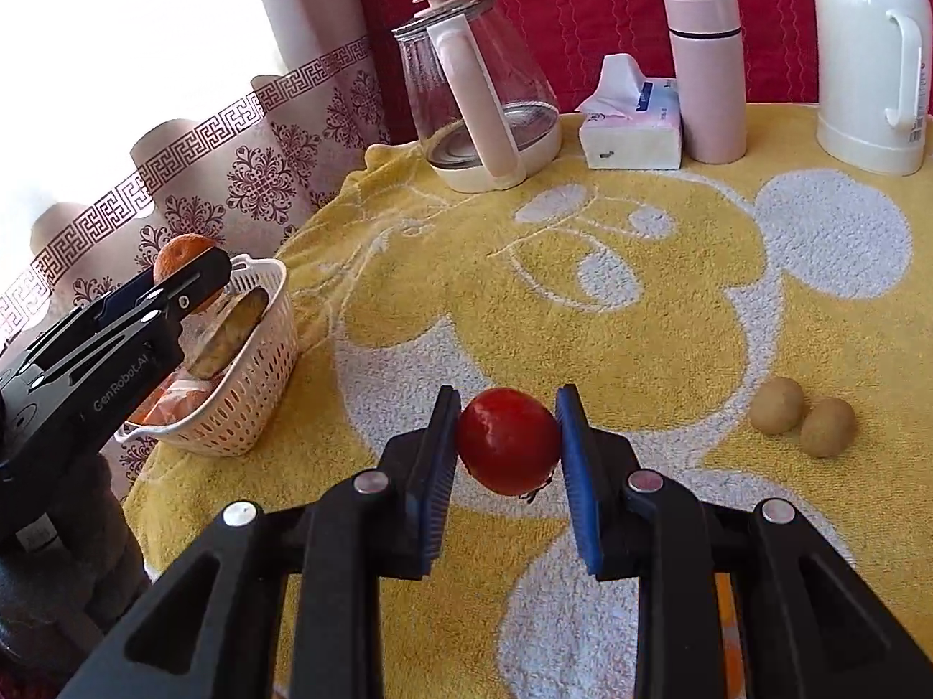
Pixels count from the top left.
Find the true width of the red fruit at (505, 435). In cm, please.
Answer: 2.8
Which has the lower depth value, the yellow towel or the red fruit at (505, 435)?
Answer: red fruit
Which is nearer in depth, the tissue pack or the orange at (182, 247)?
Answer: orange
